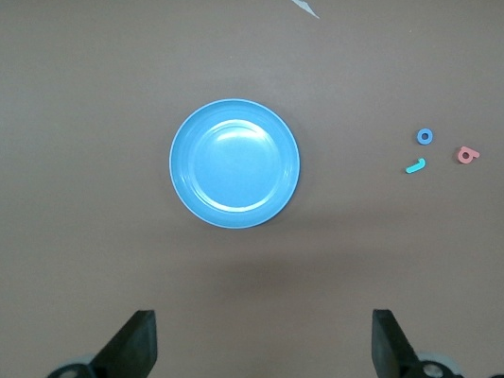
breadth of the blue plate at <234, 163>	0.199 m
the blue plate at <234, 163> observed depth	0.577 m
